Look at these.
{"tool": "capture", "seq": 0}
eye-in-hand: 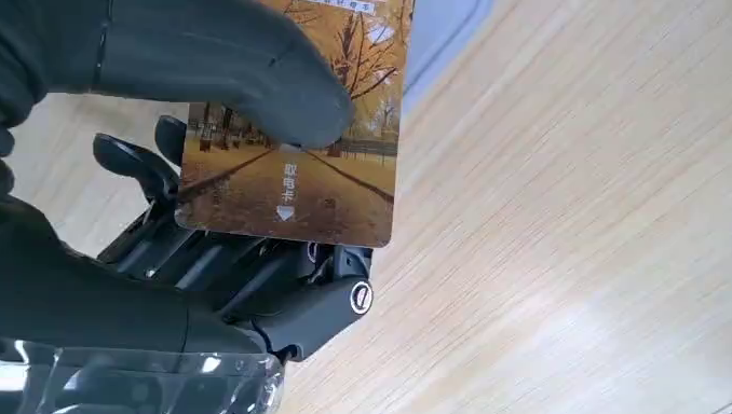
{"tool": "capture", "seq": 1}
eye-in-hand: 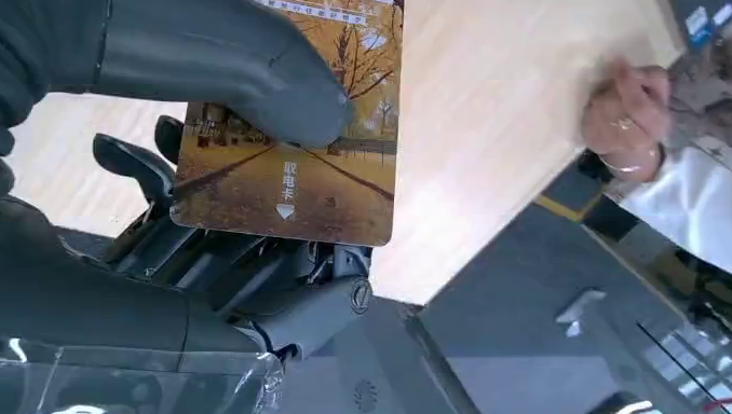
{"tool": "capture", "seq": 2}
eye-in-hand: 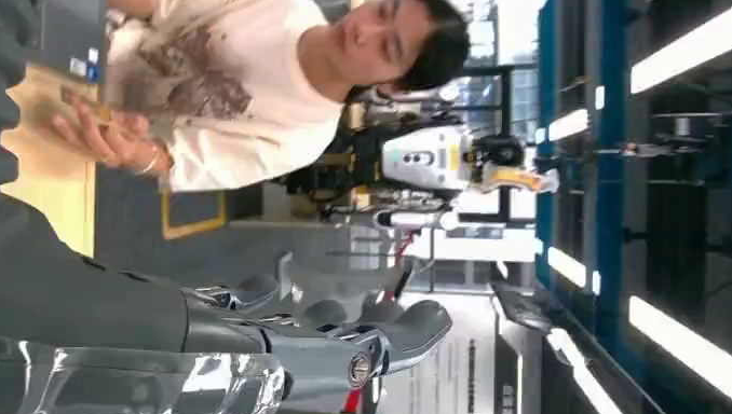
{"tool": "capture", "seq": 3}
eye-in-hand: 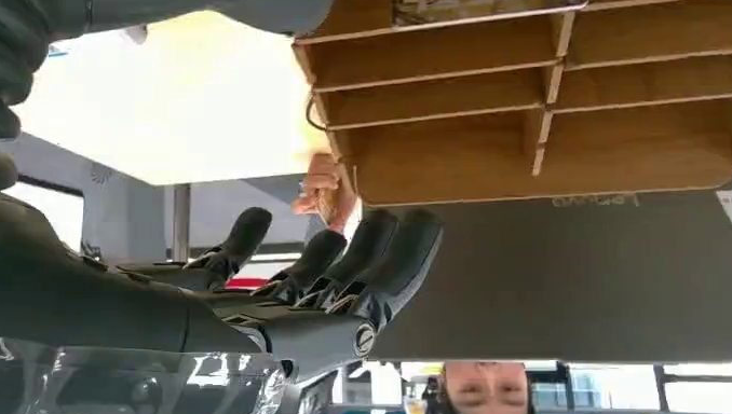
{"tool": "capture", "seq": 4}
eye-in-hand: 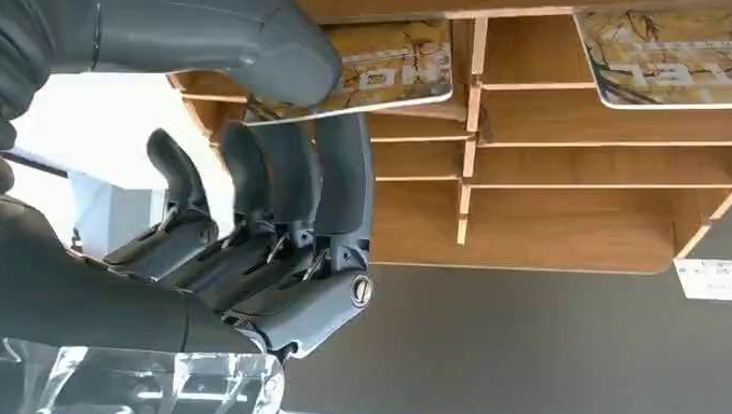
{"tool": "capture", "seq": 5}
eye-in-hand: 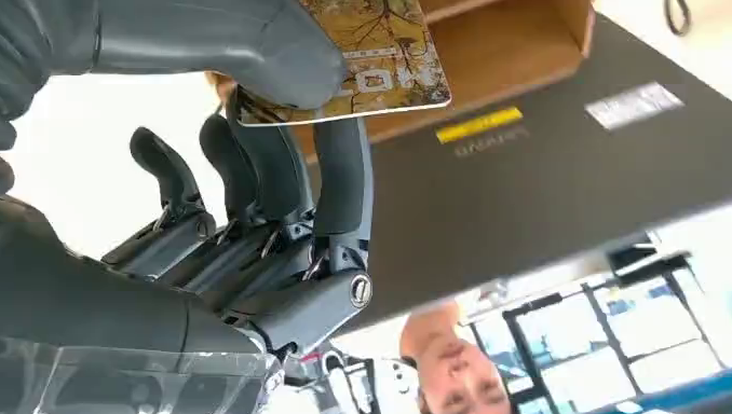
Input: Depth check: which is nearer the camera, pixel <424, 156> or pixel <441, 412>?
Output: pixel <424, 156>
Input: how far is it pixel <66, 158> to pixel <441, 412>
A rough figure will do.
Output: approximately 74 cm
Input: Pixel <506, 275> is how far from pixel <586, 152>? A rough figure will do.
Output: approximately 13 cm
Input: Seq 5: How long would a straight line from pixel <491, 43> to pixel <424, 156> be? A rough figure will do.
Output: approximately 12 cm
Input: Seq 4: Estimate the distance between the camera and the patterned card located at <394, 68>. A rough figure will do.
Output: approximately 12 cm
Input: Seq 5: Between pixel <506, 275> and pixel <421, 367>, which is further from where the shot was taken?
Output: pixel <421, 367>
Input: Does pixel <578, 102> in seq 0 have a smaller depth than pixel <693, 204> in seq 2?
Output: yep
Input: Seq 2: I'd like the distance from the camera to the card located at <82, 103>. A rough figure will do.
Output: approximately 57 cm
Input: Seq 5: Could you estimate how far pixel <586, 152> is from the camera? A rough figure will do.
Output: approximately 37 cm
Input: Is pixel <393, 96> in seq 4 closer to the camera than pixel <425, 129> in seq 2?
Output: yep
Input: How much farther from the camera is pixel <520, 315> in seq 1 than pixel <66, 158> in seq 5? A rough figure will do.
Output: 254 cm
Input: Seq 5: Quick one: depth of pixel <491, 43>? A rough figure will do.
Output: approximately 29 cm
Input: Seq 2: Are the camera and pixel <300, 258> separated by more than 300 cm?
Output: yep
